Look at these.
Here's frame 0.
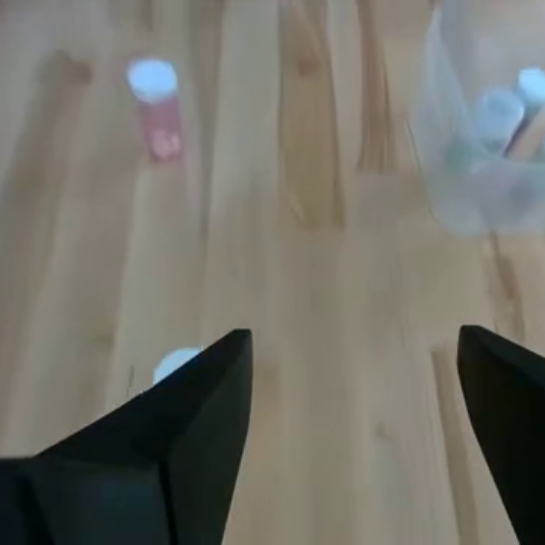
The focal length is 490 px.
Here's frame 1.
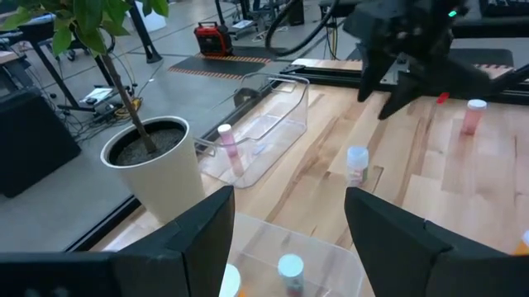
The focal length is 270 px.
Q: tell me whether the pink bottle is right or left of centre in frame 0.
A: Left.
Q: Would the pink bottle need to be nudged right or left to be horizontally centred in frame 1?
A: Left.
